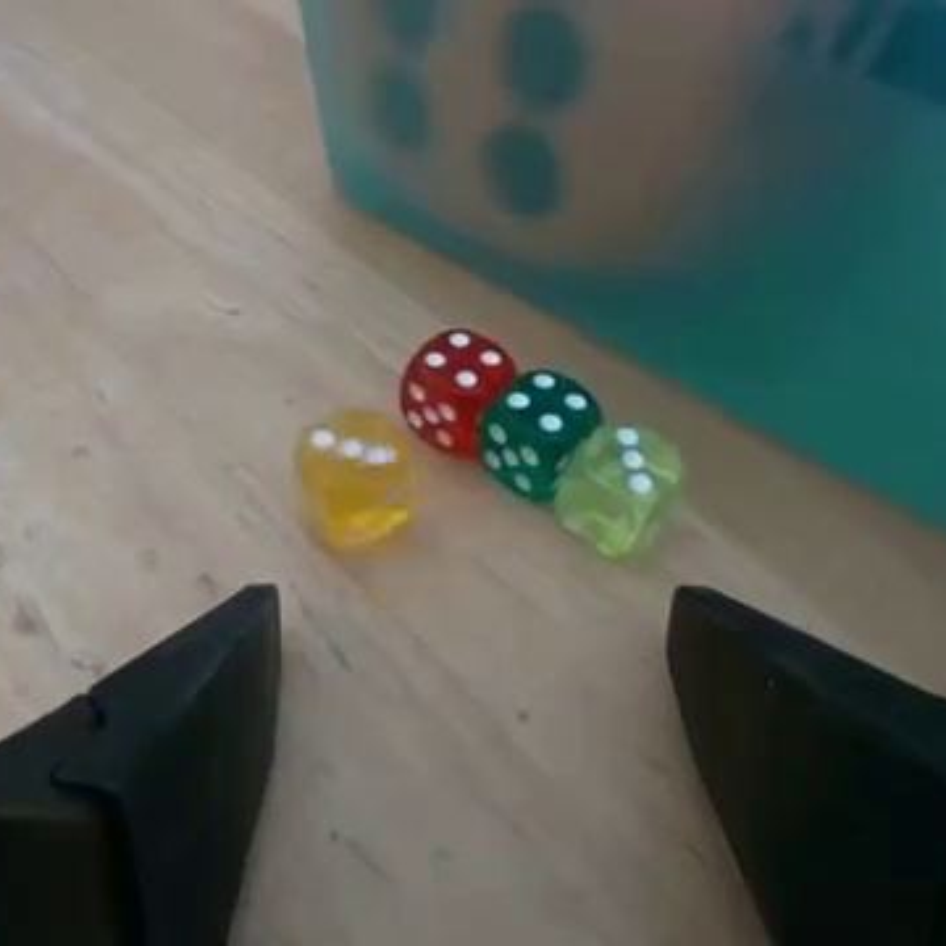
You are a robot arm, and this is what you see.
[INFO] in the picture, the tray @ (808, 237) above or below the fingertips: Above
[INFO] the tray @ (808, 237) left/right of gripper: Right
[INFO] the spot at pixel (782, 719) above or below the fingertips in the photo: Below
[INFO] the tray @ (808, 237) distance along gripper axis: 0.8 inches
